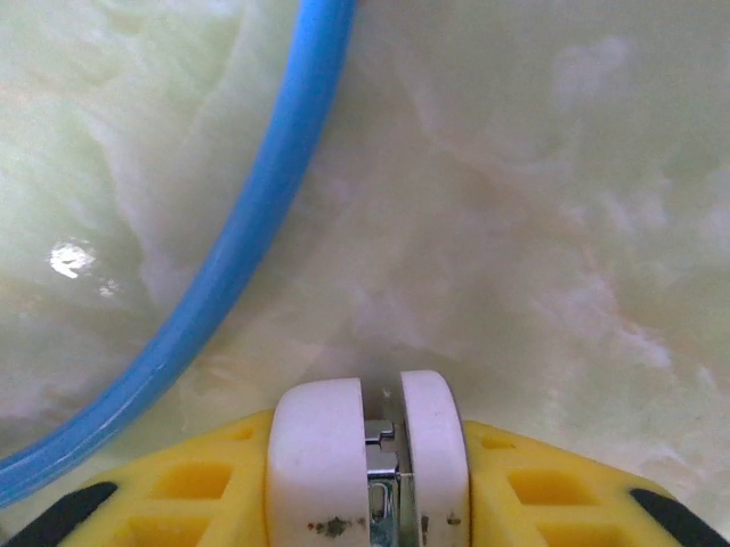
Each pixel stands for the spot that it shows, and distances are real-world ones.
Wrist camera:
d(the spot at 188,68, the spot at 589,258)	3.3in
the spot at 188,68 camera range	2.8in
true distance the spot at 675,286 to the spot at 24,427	5.4in
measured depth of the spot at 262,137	2.9in
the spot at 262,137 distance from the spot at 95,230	1.3in
